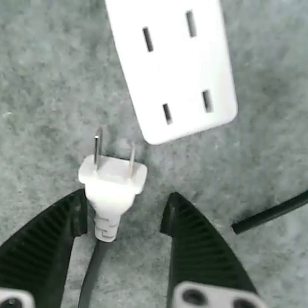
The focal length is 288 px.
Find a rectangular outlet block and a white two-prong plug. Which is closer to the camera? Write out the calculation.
Rectangular outlet block: pixel (173, 64), depth ≈ 8.2 cm
White two-prong plug: pixel (112, 179), depth ≈ 10.6 cm
Compare the depths: 8.2 < 10.6
Closer: rectangular outlet block
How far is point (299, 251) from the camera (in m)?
0.139
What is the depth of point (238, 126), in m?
0.111
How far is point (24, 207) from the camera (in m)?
0.125
